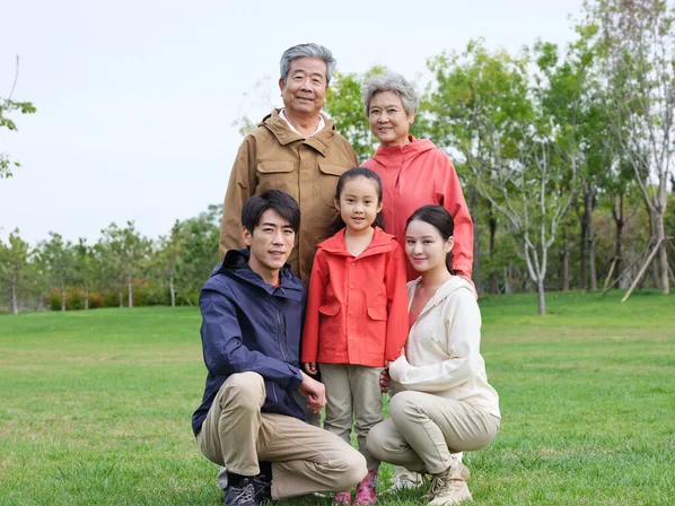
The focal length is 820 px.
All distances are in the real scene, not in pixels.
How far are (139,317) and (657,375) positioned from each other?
90.9ft

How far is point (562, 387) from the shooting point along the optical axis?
11.9 meters

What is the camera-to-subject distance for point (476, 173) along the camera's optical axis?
32.4 metres

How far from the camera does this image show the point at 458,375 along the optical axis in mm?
4348

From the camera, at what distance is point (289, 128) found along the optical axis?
4.95m

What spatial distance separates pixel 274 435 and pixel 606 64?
3143cm

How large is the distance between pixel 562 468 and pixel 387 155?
7.57ft

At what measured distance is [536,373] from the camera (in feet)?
45.4

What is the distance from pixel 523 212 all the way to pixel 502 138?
14.4 ft

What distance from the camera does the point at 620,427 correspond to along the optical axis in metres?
8.16

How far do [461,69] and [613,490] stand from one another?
29.3 meters

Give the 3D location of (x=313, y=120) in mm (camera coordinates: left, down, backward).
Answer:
(149, -817, -5035)

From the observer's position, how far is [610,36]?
31312 millimetres

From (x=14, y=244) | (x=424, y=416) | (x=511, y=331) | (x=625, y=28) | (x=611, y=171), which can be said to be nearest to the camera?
(x=424, y=416)

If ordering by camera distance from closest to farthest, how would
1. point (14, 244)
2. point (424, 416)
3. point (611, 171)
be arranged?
point (424, 416), point (611, 171), point (14, 244)

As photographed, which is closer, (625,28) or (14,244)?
(625,28)

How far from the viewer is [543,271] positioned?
30172 millimetres

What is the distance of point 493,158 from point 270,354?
106ft

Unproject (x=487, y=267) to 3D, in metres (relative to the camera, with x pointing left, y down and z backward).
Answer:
(-8.13, 0.77, -44.47)

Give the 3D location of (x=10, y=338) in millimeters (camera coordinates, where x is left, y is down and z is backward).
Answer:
(11436, 2982, -28625)

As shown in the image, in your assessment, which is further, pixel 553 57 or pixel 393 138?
pixel 553 57

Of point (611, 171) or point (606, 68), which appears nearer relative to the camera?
point (606, 68)

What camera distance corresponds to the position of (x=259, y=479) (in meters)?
4.52
